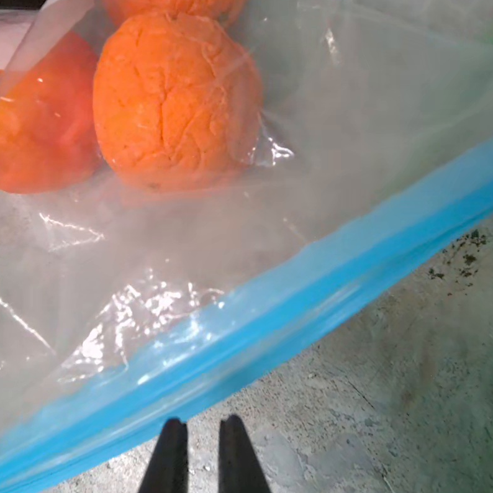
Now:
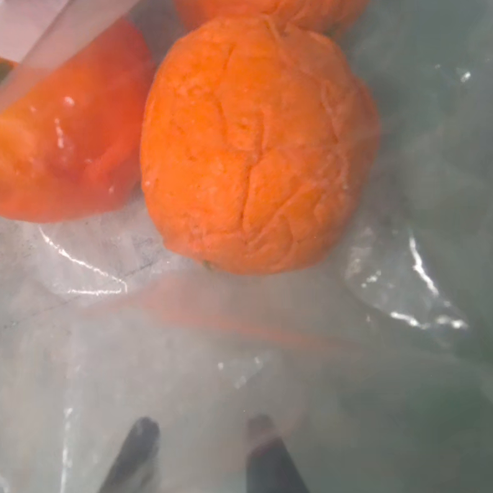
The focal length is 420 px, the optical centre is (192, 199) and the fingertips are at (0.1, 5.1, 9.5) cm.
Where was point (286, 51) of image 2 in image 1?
[176, 28]
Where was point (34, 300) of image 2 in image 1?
[35, 260]
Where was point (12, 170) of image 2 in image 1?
[7, 142]
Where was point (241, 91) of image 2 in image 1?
[147, 57]
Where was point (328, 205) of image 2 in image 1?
[218, 122]
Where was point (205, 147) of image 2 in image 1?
[130, 97]
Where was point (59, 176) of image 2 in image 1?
[40, 144]
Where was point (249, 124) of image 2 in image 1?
[155, 75]
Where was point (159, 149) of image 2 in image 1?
[103, 107]
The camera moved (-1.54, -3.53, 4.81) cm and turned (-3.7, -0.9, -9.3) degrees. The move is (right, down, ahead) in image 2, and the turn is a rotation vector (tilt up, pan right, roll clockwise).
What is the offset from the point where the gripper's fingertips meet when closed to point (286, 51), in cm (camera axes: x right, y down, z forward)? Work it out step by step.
In image 1: (176, 28)
Lens distortion: small
Corrected for the turn = (176, 28) rotated by (3.7, 0.9, 9.3) degrees = (213, -4)
Disparity in x = 213 − 286 = -73 px
Pixels from centre = 213 − 192 = 21 px
Depth = (focal length × move right − pixels from centre × move ahead) / disparity = (420 × (-1.54) − 21 × 4.81) / (-73) = (-646.8 − 101.01) / (-73) = -747.81 / (-73) = 10.2 cm
Right of the camera ≈ 2.3 cm
Down from the camera ≈ -3.4 cm
From the fingertips = (right, down, depth) − fingertips = (2.3, -3.4, 10.2) − (0.1, 5.1, 9.5) = (2.2, -8.5, 0.7) cm
Between the fingers? no
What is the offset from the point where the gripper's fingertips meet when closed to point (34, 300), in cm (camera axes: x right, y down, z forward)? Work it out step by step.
In image 1: (35, 260)
Lens distortion: small
Corrected for the turn = (35, 260) rotated by (3.7, 0.9, 9.3) degrees = (38, 207)
Disparity in y = 207 − 300 = -93 px
Pixels from centre = 207 − 199 = 8 px
Depth = (focal length × move down − pixels from centre × move ahead) / disparity = (420 × (-3.53) − 8 × 4.81) / (-93) = (-1482.6 − 38.48) / (-93) = -1521.08 / (-93) = 16.4 cm
Right of the camera ≈ -6.2 cm
Down from the camera ≈ 3.7 cm
From the fingertips = (right, down, depth) − fingertips = (-6.2, 3.7, 16.4) − (0.1, 5.1, 9.5) = (-6.3, -1.4, 6.9) cm
Between the fingers? no
